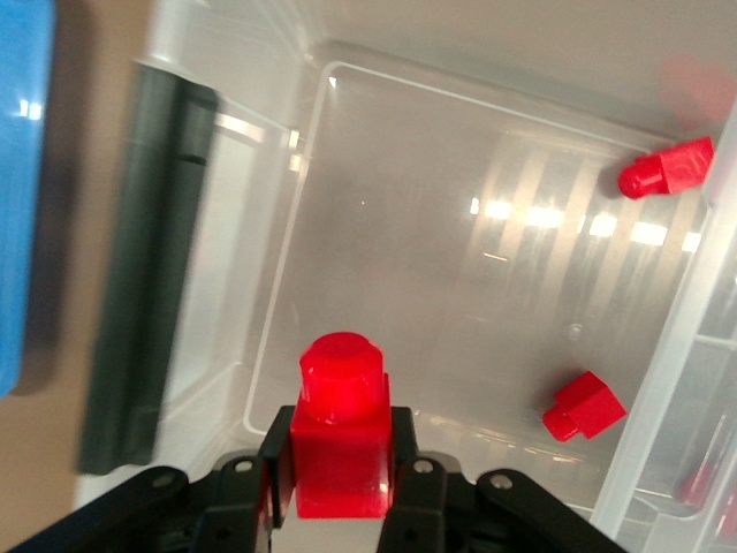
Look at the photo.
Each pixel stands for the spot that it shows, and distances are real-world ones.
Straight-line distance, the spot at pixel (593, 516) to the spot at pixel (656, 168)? 30.2cm.
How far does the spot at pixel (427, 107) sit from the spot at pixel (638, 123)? 15.9cm.
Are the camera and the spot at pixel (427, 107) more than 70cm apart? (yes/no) No.
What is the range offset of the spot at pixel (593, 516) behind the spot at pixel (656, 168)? 7.6cm.
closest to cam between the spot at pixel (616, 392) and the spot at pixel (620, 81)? The spot at pixel (620, 81).
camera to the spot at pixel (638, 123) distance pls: 33.2cm.
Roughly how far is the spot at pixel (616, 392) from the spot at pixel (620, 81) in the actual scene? 24.7cm.
